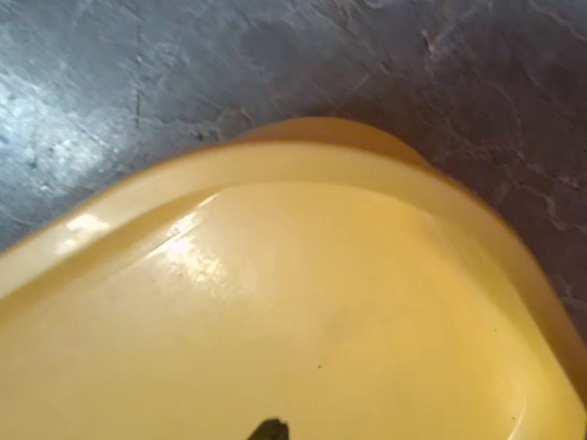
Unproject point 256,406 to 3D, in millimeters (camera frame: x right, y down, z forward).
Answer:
(-9, 54, 176)

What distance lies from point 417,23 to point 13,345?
0.142m

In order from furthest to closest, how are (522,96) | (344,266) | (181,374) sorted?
1. (181,374)
2. (344,266)
3. (522,96)

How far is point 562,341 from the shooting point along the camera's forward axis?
0.081 m

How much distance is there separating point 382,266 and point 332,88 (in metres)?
0.051

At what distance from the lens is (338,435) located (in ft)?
0.584

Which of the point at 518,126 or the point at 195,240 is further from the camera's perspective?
the point at 195,240

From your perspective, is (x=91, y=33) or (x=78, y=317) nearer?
(x=91, y=33)

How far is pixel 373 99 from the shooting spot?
0.447ft

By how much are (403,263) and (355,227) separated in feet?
0.060

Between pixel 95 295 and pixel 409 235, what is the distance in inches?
3.52

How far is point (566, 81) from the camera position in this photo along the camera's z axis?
0.414 feet

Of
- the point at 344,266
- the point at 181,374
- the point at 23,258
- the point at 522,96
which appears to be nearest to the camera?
the point at 23,258

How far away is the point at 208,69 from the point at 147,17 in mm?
18

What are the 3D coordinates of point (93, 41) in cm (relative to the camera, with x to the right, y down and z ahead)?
(-4.7, -4.2, 14.1)

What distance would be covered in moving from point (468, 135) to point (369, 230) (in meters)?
0.039

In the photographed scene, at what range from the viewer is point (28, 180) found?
15.8cm

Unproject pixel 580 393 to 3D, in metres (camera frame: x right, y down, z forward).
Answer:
(0.052, 0.030, 0.085)

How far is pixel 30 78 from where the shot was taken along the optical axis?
147mm

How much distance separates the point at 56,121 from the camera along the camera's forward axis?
5.92 inches

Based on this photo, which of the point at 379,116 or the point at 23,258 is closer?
the point at 23,258

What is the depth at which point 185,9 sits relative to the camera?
0.134 meters

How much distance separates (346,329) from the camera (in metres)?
0.161
